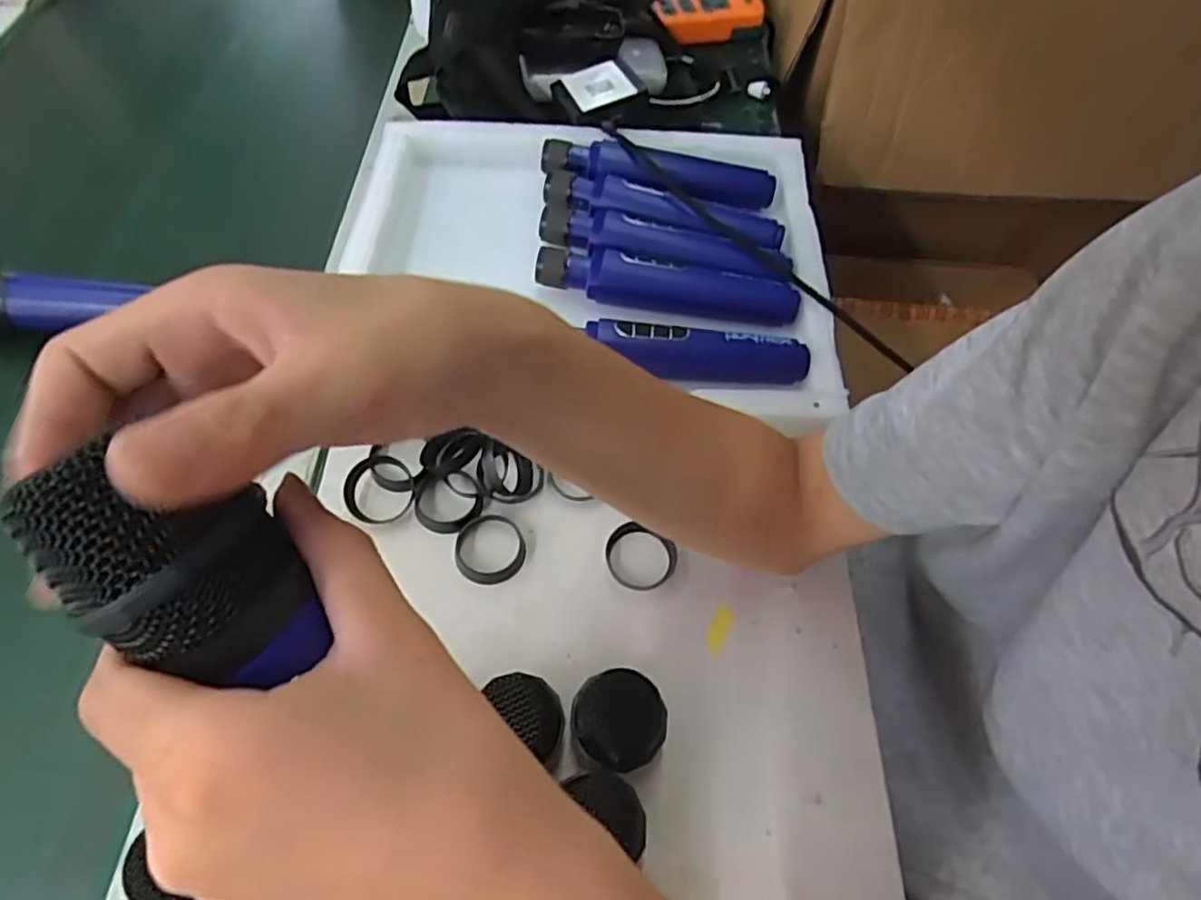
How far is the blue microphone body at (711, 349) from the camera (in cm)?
45.9
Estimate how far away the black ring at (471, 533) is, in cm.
42.4
